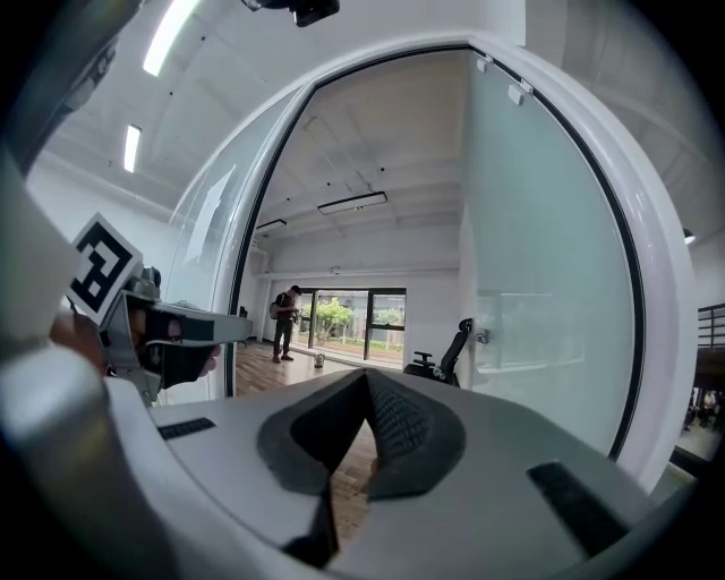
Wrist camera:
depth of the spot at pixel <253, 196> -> Somewhere near 0.47 m.
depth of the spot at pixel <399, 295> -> Somewhere near 3.97 m.
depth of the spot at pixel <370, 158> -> Somewhere near 2.37 m.
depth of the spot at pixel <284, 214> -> Somewhere near 3.57 m.
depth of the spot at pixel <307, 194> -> Somewhere near 3.35 m.
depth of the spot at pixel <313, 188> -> Somewhere near 3.14 m.
